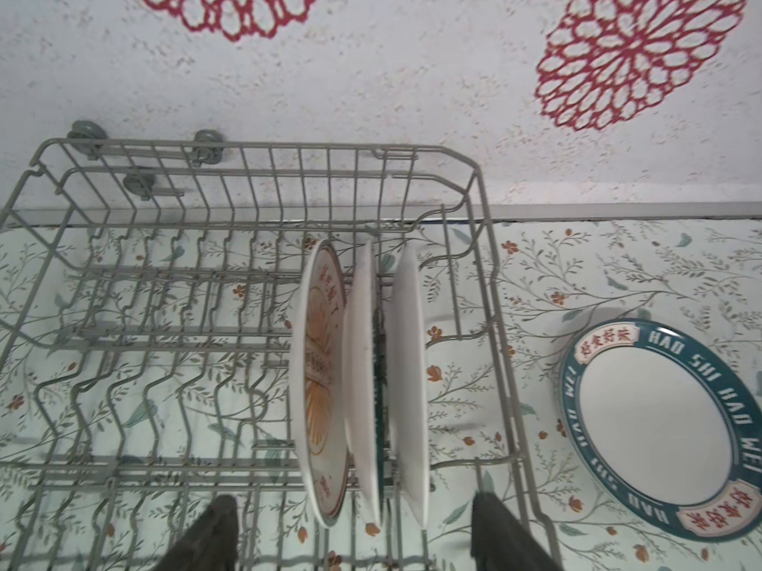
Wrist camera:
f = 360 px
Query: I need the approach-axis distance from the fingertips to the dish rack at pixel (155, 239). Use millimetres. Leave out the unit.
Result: 352
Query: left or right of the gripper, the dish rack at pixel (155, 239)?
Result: left
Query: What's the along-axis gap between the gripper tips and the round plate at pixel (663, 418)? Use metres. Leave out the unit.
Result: 0.197
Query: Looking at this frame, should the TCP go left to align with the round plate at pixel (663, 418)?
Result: No
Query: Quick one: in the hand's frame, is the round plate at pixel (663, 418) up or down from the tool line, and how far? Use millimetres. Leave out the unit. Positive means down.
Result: 155
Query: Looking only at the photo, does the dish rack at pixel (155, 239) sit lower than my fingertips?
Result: No
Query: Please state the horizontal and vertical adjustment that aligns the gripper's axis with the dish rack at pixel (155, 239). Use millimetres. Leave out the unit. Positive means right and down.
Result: [-228, 37]
